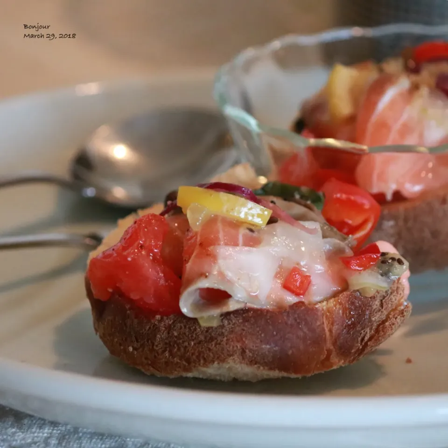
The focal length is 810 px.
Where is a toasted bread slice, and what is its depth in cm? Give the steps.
Position in the image: (251, 337)
Opposite edges: (104, 344), (407, 316)
Size in the image = √((407 − 104)² + (344 − 316)²) = 304 px
Physical size ≈ 7.7 cm
Depth = focal length × physical size ÷ size in the image = 810 × 7.7 ÷ 304 = 20.5 cm
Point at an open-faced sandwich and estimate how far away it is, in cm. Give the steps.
Position in the image: (241, 287)
Opposite edges: (85, 282), (407, 291)
Size in the image = √((407 − 85)² + (291 − 282)²) = 322 px
Physical size ≈ 8.2 cm
Depth = focal length × physical size ÷ size in the image = 810 × 8.2 ÷ 322 = 20.6 cm
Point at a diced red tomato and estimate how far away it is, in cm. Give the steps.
Position in the image: (138, 268)
Opposite edges: (128, 228), (150, 310)
Size in the image = √((150 − 128)² + (310 − 228)²) = 85 px
Physical size ≈ 2.2 cm
Depth = focal length × physical size ÷ size in the image = 810 × 2.2 ÷ 85 = 21.0 cm
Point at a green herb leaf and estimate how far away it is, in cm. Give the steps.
Position in the image: (291, 193)
Opposite edges: (253, 190), (324, 199)
Size in the image = √((324 − 253)² + (199 − 190)²) = 72 px
Physical size ≈ 2.1 cm
Depth = focal length × physical size ÷ size in the image = 810 × 2.1 ÷ 72 = 23.6 cm
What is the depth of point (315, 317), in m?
0.204
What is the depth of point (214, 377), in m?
0.209
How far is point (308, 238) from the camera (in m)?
0.211
